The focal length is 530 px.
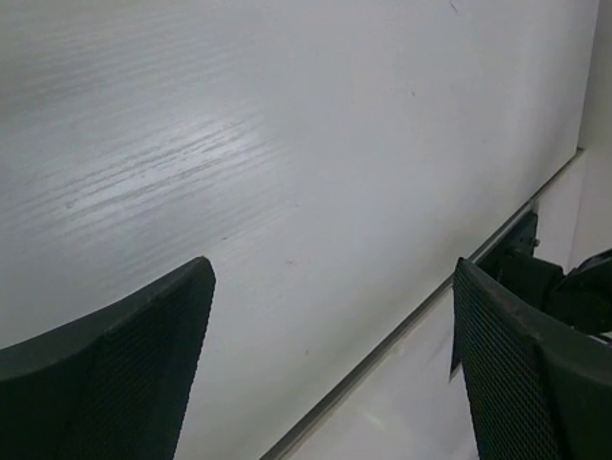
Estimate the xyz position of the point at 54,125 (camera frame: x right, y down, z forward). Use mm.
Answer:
(-89, -37, 194)

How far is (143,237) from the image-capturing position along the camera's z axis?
9.28 inches

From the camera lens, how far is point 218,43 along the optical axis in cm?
23.3

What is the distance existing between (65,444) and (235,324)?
0.22 meters

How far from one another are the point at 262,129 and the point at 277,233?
61 millimetres

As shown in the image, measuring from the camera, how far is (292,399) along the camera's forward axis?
0.36 m

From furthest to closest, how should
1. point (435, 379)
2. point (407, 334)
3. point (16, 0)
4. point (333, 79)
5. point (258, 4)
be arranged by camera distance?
point (435, 379), point (407, 334), point (333, 79), point (258, 4), point (16, 0)

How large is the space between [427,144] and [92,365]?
34.4 cm

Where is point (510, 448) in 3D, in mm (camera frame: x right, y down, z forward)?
(38, 41, 97)

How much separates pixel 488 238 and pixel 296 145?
12.94 inches

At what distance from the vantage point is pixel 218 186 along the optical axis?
10.13 inches

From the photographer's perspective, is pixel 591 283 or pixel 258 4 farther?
pixel 591 283

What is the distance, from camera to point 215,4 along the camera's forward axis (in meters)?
0.23

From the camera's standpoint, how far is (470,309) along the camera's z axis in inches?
5.05

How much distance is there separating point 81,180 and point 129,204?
23mm

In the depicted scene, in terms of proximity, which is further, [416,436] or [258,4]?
[416,436]

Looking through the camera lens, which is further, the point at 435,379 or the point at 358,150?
the point at 435,379

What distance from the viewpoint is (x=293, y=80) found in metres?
0.27

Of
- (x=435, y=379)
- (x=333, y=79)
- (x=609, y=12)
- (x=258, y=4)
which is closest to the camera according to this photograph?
(x=258, y=4)

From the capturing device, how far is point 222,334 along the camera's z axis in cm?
29.1

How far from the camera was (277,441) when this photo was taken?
36.0 centimetres

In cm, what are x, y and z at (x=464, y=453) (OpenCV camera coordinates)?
(20.7, 29.2, 68.7)

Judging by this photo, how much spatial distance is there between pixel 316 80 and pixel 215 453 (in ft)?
0.72
